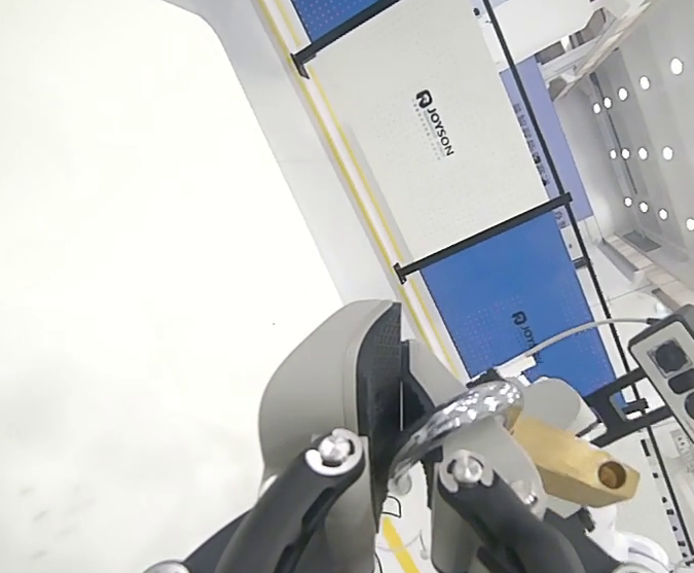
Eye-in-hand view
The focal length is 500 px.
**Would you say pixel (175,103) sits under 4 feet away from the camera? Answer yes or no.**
yes

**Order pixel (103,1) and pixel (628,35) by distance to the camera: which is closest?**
pixel (103,1)

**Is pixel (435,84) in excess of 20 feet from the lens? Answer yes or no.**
no

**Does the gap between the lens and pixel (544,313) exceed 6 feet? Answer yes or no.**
yes

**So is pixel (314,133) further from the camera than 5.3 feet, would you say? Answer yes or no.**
yes

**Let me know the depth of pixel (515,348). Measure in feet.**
10.6

